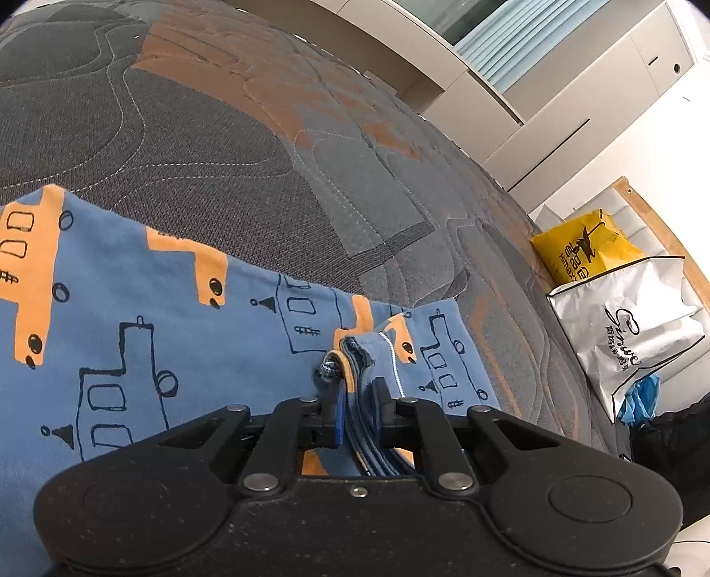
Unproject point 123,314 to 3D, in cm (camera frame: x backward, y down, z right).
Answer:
(-10.9, 0.3, -9.5)

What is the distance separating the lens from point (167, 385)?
107 mm

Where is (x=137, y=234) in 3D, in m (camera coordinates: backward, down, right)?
(-0.129, -0.035, -0.105)

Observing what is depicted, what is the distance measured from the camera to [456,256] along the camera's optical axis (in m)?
0.417

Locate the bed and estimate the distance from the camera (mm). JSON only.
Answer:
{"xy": [222, 147], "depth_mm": 236}

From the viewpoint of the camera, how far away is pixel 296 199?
0.254 metres

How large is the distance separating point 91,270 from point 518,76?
7.993ft

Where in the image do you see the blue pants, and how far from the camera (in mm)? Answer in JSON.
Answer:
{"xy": [178, 337], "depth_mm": 120}

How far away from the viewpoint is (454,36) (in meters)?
1.643

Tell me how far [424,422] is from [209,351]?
8.9 cm

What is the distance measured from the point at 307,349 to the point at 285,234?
0.096m

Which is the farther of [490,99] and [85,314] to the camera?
[490,99]

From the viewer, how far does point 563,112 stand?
4.624 ft

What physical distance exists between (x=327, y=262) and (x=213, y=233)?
0.270 feet

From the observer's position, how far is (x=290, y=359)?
150 mm

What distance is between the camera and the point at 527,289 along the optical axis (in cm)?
59.2

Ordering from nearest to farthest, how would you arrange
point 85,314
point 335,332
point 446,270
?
point 85,314 < point 335,332 < point 446,270

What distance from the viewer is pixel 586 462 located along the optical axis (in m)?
0.059

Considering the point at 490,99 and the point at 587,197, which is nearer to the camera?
the point at 490,99
